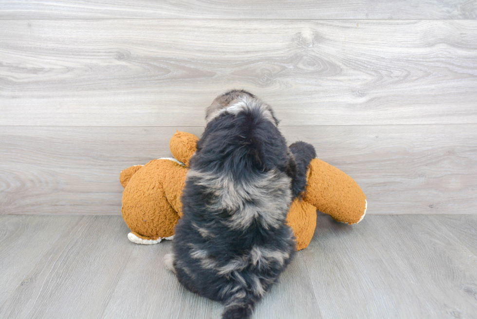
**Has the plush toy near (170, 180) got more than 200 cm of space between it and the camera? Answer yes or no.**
No.

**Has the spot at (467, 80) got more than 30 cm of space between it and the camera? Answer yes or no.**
Yes.

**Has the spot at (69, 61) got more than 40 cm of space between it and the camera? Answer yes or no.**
Yes.

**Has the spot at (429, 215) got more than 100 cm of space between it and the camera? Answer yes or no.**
No.

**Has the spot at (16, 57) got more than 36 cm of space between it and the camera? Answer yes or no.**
Yes.

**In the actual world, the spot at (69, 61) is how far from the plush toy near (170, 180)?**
30.0 cm.

